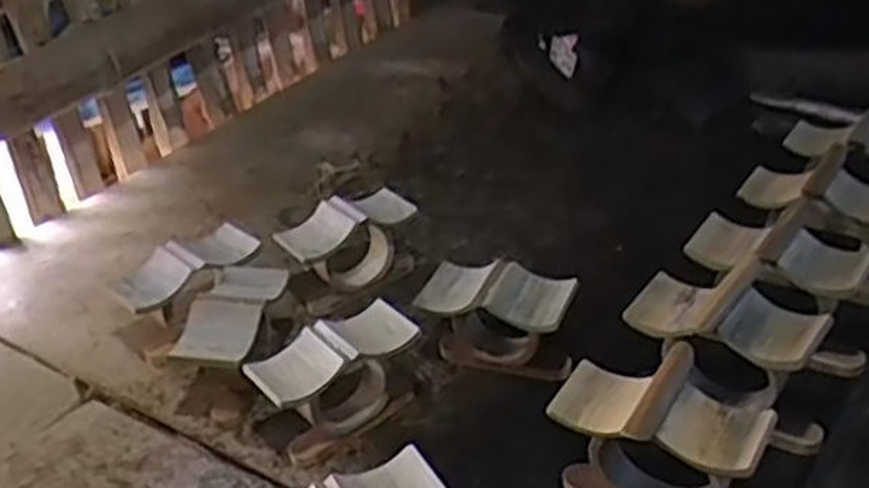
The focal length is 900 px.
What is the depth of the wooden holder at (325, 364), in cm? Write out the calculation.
Edges: (278, 407), (418, 326)
Physical size ≈ 11.3 cm
Size in the image = sqrt((418 - 278)^2 + (407 - 326)^2) = 162 px
Depth = focal length * physical size / size in the image = 900 * 11.3 / 162 = 62.8 cm
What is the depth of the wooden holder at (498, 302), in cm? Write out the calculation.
Edges: (412, 301), (572, 300)
Physical size ≈ 11.9 cm
Size in the image = sqrt((572 - 412)^2 + (301 - 300)^2) = 160 px
Depth = focal length * physical size / size in the image = 900 * 11.9 / 160 = 66.9 cm
